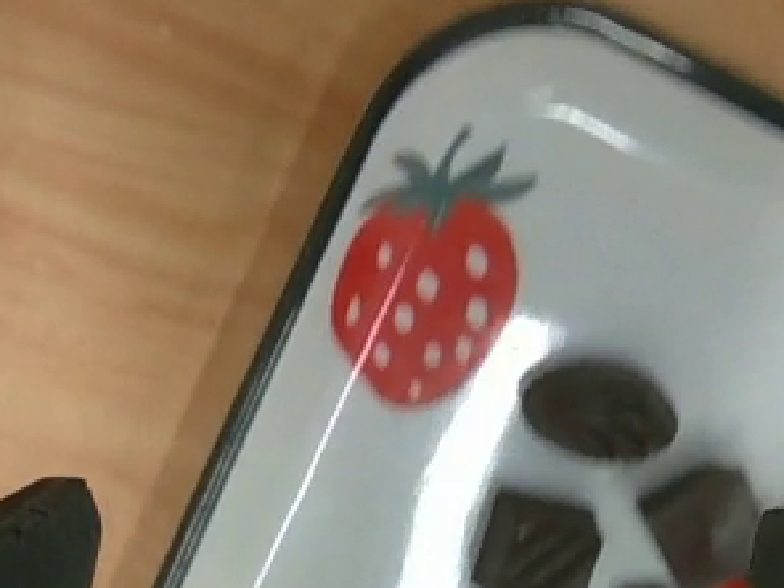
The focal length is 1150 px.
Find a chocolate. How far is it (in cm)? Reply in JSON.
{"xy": [597, 406], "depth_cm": 27.3}
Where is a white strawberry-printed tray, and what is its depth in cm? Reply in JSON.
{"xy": [597, 207], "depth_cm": 26.9}
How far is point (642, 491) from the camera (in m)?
0.285
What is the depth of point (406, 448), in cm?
27.6
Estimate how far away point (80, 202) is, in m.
0.251
